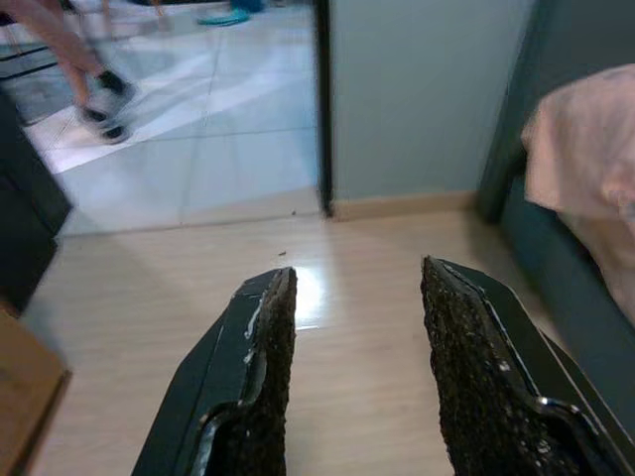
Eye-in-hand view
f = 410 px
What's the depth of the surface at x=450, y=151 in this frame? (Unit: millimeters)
1015
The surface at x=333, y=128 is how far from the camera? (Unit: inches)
36.9
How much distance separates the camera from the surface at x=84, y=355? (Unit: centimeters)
85.9
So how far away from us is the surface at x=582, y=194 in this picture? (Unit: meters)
0.623
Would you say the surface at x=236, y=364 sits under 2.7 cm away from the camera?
No.
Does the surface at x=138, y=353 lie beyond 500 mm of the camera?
Yes.
